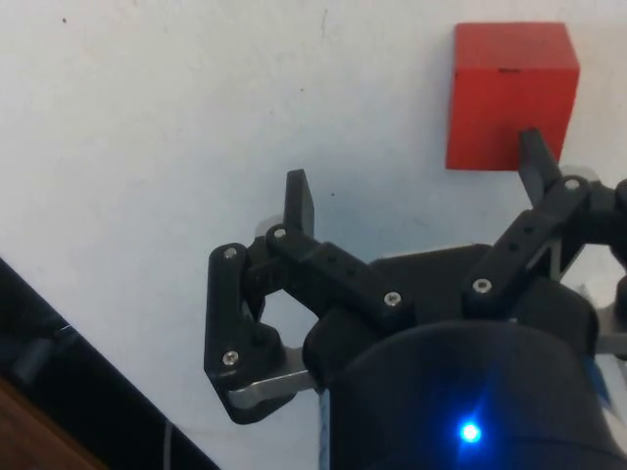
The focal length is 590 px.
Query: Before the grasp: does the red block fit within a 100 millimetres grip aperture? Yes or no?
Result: Yes
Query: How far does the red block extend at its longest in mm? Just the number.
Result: 67
